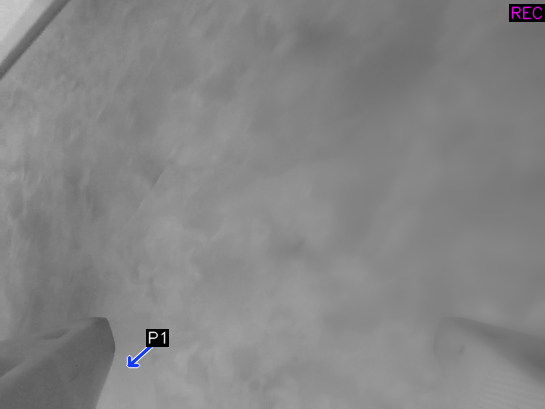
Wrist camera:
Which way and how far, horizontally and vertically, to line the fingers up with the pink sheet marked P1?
Left by 0.118 m, down by 0.164 m
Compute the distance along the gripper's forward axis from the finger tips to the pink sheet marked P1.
0.122 m
